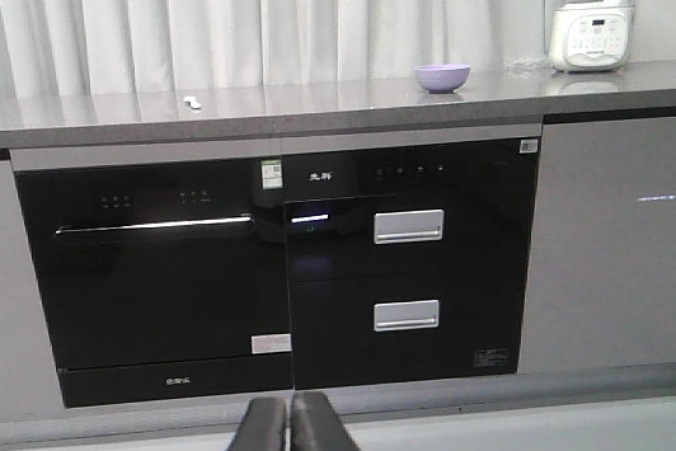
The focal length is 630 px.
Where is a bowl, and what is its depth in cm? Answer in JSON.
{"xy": [437, 76], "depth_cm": 147.6}
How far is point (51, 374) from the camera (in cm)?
155.8
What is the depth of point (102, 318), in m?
1.507
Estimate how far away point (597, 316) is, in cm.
160.4
